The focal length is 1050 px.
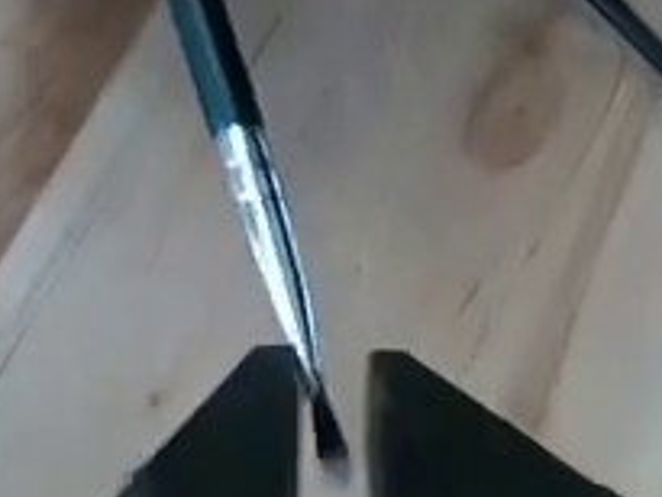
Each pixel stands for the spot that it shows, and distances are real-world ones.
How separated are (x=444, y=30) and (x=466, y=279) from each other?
4.4 centimetres

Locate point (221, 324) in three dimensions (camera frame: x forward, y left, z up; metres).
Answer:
(0.160, 0.017, -0.012)

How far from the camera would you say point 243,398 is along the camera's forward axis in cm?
9.1

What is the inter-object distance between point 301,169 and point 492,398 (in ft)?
0.179

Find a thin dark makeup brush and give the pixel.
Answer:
(221,85)

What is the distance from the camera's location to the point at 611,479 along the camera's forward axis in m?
0.202

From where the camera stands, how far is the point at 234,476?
0.075 metres

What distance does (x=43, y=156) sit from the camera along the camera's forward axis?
0.480ft

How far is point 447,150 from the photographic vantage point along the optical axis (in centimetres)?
18.4

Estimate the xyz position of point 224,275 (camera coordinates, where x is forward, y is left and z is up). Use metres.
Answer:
(0.161, 0.017, -0.004)

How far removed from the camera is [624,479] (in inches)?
8.03

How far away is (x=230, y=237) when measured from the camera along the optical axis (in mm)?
161

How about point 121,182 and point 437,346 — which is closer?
point 121,182

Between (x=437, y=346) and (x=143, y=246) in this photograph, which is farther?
(x=437, y=346)

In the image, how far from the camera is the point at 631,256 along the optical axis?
0.207m

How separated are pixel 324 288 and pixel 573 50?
71 millimetres

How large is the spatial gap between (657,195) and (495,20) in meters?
0.050
